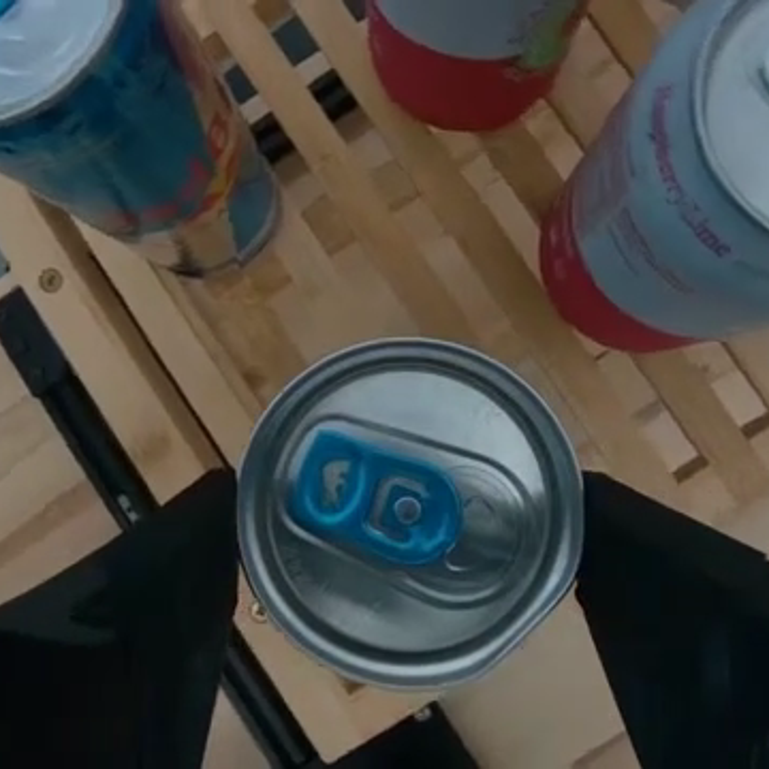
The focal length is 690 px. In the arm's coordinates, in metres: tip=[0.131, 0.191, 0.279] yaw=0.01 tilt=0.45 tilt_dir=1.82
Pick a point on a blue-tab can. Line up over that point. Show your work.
Blue-tab can: at (411, 509)
Spot straight below the gripper: (420, 511)
Error right in the picture ~ -0.001 m
Error up in the picture ~ 0.001 m
Picture right, in the arm's axes = (cos(yaw), sin(yaw)) = (cos(0.01), sin(0.01)) = (1.000, 0.010)
Picture up, in the arm's axes = (-sin(yaw), cos(yaw)) = (-0.010, 1.000)
Move = error right * picture right + error up * picture up = -0.001 * (1.000, 0.010) + 0.001 * (-0.010, 1.000) = (-0.001, 0.001) m
Goal = tip + move = (0.131, 0.191) + (-0.001, 0.001) = (0.130, 0.192) m
Length of the move = sqrt((-0.001)**2 + 0.001**2) = 0.001 m
Already lined up (within 0.02 m)? 0.001 < 0.02, so yes
